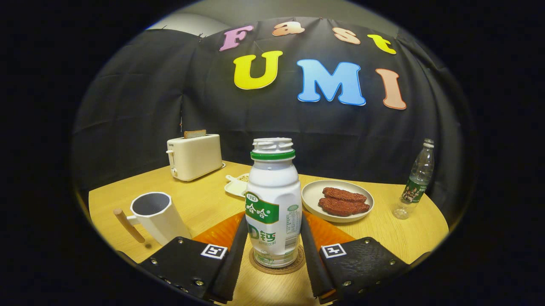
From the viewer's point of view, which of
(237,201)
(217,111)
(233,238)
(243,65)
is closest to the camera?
(233,238)

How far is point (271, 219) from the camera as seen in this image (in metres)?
0.099

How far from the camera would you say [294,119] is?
706 mm

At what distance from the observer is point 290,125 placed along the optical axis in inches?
28.40

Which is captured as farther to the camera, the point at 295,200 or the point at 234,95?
the point at 234,95

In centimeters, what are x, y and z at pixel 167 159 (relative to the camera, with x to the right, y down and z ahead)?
(-100.1, 1.3, 100.9)

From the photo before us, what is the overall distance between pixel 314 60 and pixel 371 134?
0.568 meters

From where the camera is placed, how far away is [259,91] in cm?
73.4

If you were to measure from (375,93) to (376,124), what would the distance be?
0.662 feet

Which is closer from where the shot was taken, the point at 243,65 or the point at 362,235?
the point at 362,235

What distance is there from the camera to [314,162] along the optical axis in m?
0.733

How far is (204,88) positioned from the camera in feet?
2.958

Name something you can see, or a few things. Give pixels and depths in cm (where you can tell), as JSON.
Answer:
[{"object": "clear plastic bottle", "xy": [416, 180]}, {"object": "round brown coaster", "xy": [278, 271]}, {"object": "wooden table", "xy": [204, 199], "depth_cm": 34.9}, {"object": "orange mat", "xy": [221, 232], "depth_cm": 9.2}, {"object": "pale plate", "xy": [313, 198], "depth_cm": 36.0}, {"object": "cream toaster", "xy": [194, 156], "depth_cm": 49.3}]

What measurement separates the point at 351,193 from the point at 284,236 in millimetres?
326

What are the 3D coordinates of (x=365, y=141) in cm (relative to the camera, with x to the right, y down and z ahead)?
(46.9, -10.0, 62.2)

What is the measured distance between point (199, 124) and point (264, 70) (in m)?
0.702

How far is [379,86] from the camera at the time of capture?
50.8 cm

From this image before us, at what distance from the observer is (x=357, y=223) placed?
24.6cm
